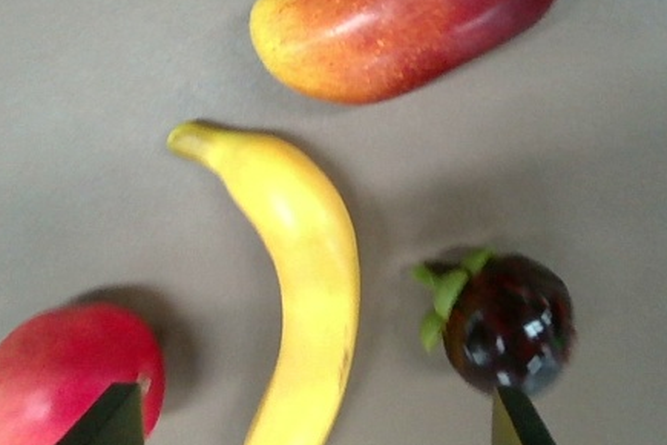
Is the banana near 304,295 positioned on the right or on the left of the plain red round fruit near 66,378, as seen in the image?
right
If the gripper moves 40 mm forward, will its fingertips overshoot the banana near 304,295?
No.
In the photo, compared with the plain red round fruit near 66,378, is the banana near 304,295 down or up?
up
